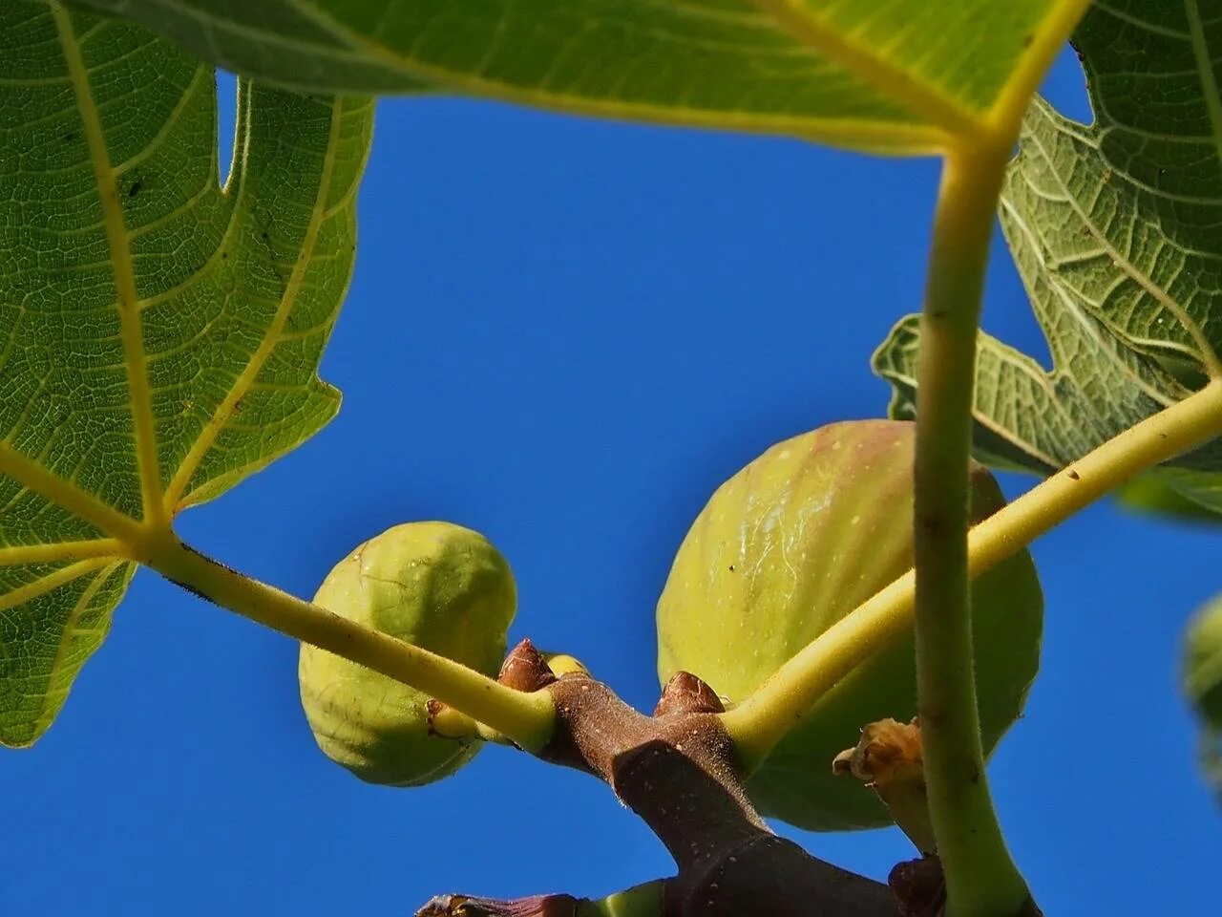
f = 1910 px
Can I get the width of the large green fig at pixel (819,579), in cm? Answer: about 4.8 centimeters
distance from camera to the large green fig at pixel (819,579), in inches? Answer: about 9.0 inches
